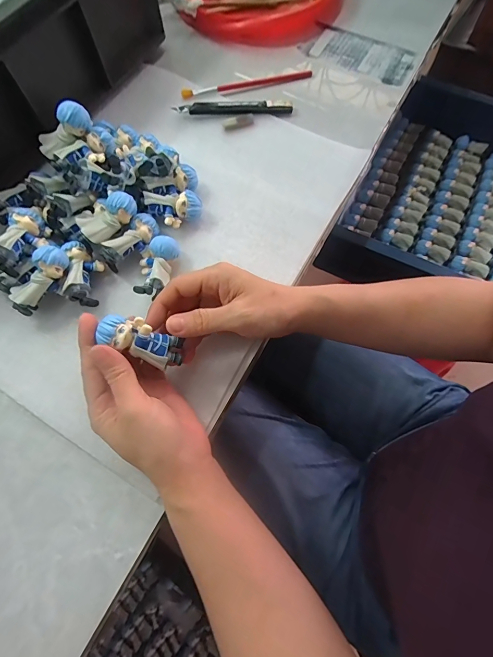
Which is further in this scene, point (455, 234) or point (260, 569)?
point (455, 234)

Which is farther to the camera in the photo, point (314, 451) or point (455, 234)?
point (455, 234)

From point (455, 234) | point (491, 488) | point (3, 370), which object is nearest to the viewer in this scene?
point (491, 488)

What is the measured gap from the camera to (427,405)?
451 millimetres

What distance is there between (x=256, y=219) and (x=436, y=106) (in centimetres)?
57.7

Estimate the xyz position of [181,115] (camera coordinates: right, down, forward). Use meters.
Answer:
(-0.077, -0.252, 0.418)

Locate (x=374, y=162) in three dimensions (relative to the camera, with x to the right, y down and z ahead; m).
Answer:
(0.253, -0.329, 0.700)

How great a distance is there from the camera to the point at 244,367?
0.313m

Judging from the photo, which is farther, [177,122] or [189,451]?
[177,122]

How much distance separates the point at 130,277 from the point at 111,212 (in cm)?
6.2

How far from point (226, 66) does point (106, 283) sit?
364 millimetres

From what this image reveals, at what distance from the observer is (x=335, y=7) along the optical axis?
48.4 cm

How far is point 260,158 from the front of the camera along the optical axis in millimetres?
398

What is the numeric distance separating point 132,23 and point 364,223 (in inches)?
17.40

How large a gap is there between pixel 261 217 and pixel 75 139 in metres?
0.195

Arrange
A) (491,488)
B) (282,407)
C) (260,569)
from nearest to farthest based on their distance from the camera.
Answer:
1. (491,488)
2. (260,569)
3. (282,407)

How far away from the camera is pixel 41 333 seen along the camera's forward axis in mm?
323

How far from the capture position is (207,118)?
0.422 meters

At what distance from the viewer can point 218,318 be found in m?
0.260

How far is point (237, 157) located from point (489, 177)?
54.9cm

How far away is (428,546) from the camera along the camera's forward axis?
234 millimetres

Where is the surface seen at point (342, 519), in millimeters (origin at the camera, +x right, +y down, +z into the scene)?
(109, 219, 405)

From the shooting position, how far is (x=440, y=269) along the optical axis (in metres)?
0.522
